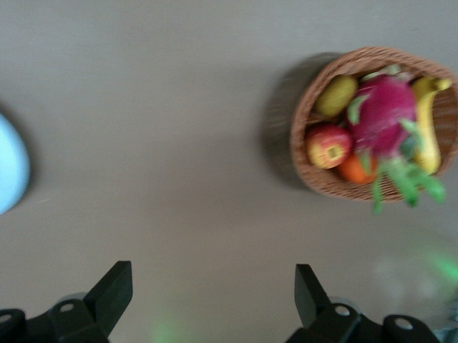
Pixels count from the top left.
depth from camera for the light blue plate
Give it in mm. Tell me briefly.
Roughly 383 mm.
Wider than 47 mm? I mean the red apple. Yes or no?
yes
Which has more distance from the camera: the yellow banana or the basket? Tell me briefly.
The yellow banana is more distant.
